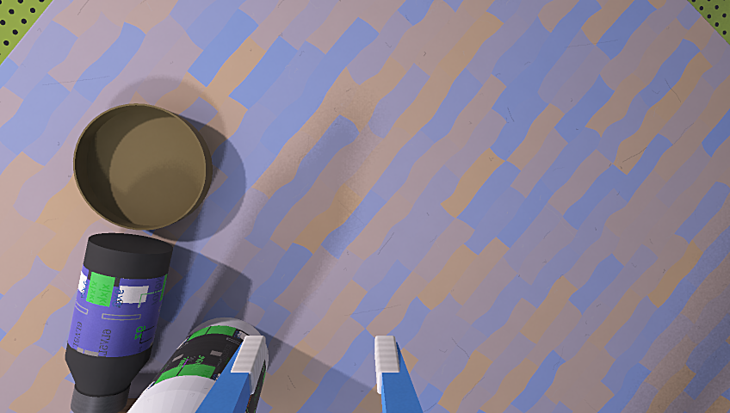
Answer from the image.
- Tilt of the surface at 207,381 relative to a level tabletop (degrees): 90°
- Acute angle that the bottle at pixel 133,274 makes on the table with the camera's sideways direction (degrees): 76°
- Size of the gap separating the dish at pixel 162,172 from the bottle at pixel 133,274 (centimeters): 0.6 cm
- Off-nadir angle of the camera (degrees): 8°
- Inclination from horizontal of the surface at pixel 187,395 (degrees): 58°
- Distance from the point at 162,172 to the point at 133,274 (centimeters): 6.8 cm
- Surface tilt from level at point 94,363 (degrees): 4°
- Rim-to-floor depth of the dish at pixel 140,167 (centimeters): 1.2 cm
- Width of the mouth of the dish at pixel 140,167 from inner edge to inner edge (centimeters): 7.5 cm
